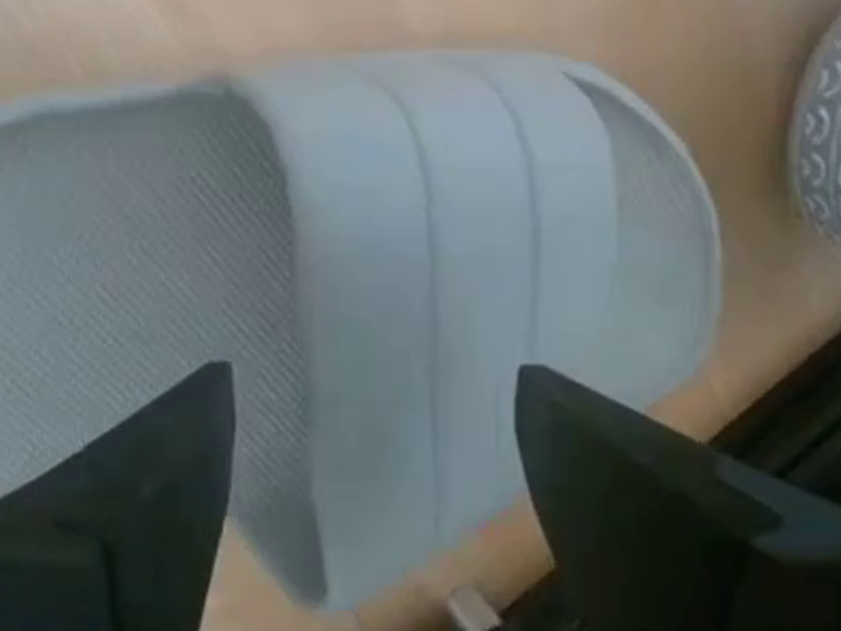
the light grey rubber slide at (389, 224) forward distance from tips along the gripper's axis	0.013 meters
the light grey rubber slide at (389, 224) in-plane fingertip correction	right 0.000 meters, up 0.026 meters
